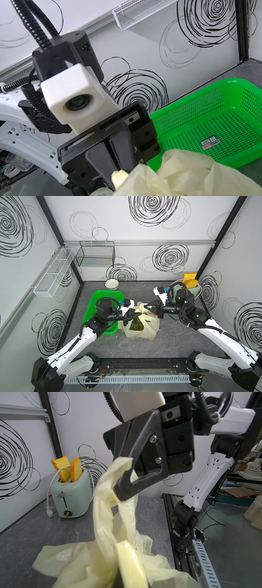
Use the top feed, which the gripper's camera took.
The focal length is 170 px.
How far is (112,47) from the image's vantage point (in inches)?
26.24

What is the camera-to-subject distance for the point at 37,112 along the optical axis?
0.27 meters

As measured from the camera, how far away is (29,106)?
0.862ft

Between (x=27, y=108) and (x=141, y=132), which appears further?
(x=27, y=108)

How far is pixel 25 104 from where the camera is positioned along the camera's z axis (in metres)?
0.27

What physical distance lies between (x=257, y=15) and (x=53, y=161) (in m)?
0.86

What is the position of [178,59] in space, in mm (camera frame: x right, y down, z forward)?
(210, -155, 735)

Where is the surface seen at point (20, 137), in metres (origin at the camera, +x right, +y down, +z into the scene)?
(-0.255, 0.088, 0.420)

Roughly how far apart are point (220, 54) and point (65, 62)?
0.80 metres

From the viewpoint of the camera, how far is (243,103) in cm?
51.3

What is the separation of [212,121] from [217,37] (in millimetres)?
377

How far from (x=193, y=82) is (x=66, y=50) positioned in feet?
2.46

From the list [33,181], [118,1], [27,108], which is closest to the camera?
[27,108]

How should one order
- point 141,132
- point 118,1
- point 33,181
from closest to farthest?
point 141,132
point 118,1
point 33,181

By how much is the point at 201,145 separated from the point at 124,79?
1.284 ft

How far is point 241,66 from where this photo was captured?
70.7cm

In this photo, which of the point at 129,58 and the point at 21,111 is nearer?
the point at 21,111

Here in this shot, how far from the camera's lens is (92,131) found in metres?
0.18

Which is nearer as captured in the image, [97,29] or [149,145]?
[149,145]

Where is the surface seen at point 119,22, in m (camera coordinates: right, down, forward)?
(-0.031, -0.224, 0.564)

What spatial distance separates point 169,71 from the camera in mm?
749

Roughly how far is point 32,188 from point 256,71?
1007mm

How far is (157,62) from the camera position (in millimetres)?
724
